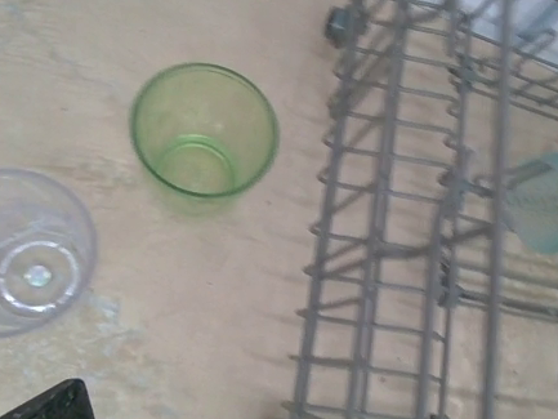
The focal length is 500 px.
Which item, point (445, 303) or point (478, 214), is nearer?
point (445, 303)

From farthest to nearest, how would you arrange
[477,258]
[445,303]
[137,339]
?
[477,258]
[445,303]
[137,339]

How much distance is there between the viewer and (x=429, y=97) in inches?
17.71

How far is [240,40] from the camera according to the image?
421mm

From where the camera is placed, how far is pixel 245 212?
0.38 meters

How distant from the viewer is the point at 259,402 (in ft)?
1.14

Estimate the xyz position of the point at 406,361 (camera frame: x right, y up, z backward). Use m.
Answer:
(0.099, -0.118, -0.380)

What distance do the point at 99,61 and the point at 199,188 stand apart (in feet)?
0.40

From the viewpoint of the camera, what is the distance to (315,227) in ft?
1.28

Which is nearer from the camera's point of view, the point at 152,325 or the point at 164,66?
the point at 152,325

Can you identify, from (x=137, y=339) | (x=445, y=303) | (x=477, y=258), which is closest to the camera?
(x=137, y=339)

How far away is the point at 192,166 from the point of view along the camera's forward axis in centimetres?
38.2

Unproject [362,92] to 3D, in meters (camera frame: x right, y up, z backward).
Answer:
(0.071, 0.099, -0.425)

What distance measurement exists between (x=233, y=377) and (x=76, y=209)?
15.7 cm

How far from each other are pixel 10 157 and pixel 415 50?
342mm

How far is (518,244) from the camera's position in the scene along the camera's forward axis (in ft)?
1.42

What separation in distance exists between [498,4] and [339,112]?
23.4 cm

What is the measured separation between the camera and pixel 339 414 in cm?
35.5

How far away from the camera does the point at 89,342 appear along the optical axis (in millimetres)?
334

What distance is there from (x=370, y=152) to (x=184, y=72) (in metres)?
0.17

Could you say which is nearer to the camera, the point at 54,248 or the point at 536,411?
the point at 54,248

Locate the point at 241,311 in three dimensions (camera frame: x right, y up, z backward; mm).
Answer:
(-26, -73, -362)

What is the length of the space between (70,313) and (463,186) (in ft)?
0.97
